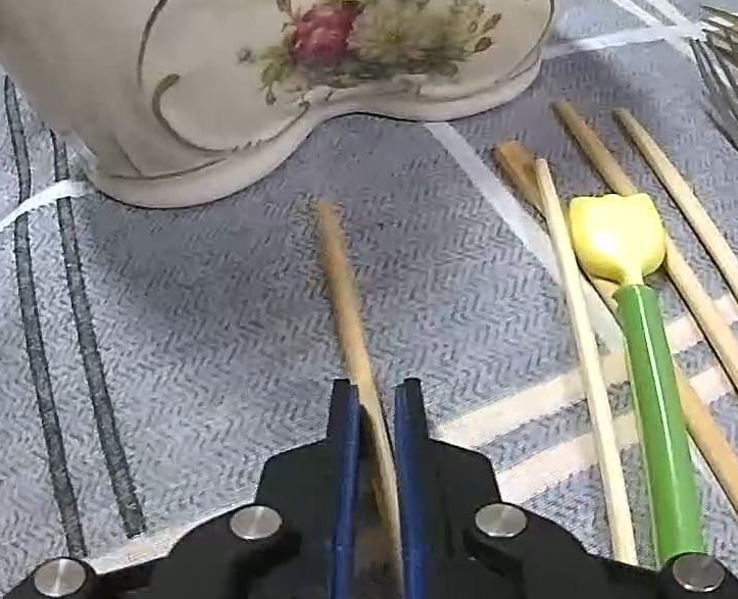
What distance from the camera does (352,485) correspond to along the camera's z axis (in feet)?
0.308

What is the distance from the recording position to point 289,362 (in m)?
0.141

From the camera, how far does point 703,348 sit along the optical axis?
136 millimetres

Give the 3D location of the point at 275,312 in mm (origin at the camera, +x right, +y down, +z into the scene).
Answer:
(-22, 3, 149)

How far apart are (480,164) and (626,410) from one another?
81mm

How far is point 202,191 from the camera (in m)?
0.167

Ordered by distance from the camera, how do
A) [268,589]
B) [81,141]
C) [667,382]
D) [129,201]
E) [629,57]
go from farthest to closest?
[629,57] > [129,201] > [81,141] > [667,382] > [268,589]

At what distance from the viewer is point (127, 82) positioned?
124 millimetres

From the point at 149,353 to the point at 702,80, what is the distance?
20.2 cm

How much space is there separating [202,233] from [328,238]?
0.035 m

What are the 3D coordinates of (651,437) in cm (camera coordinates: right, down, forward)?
(5.8, 2.9, 11.9)

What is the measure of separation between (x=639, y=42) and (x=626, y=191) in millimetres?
87

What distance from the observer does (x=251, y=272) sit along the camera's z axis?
6.14 inches

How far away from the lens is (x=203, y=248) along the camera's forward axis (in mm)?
161

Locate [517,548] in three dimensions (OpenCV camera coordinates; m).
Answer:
(0.019, 0.032, 0.075)

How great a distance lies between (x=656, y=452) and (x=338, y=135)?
126 millimetres

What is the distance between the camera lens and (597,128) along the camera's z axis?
18.1 cm

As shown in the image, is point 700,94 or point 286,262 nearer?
point 286,262

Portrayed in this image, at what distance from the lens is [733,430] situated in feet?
0.404

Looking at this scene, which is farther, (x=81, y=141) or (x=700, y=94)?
(x=700, y=94)

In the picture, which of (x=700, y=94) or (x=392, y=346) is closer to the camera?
(x=392, y=346)

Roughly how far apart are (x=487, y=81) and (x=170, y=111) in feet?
0.298

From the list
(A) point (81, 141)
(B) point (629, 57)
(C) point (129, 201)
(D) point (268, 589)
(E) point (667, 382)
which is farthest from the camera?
(B) point (629, 57)
